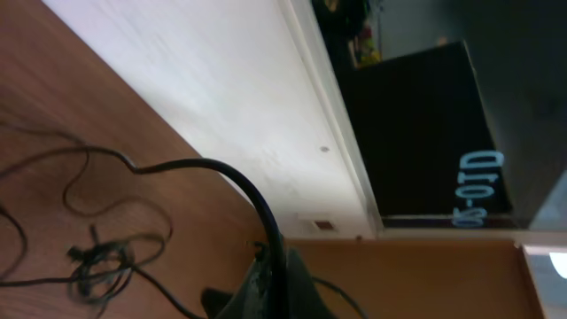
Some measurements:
**How far away does point (359,251) sit from the point where this was shot (centimetres)? Roughly is fine. Reply in plain English.**
I'd estimate 104 centimetres.

**Do you think point (290,209) or point (279,36) is closer to the camera? Reply in plain English.**
Pretty sure it's point (279,36).

**Looking at this photo, what's the depth of point (313,50) (centimetres)? Roughly is fine. Reply in plain English.**
Somewhere near 46 centimetres.

**Give an estimate of the distance between point (284,100) and point (279,36). I need it in centimetres. Roughly is fine. Reply in plain English.**
It comes to 13 centimetres.

**From the camera, how far is point (284,100) (centimetres)? Roughly is fine. Reply in plain English.**
Around 54 centimetres.

